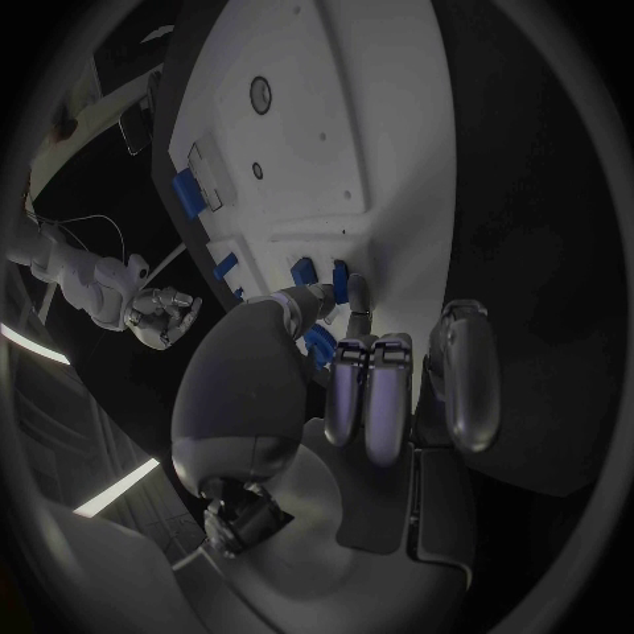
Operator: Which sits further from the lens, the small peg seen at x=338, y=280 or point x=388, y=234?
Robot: The small peg seen at x=338, y=280.
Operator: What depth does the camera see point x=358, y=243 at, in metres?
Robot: 0.108m.
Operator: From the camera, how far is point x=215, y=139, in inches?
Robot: 5.2in.
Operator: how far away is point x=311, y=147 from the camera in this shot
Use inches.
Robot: 3.4in.
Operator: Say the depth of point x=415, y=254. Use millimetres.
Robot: 92mm.
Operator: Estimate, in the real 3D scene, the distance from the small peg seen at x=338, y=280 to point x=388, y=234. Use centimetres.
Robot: 4.1cm.
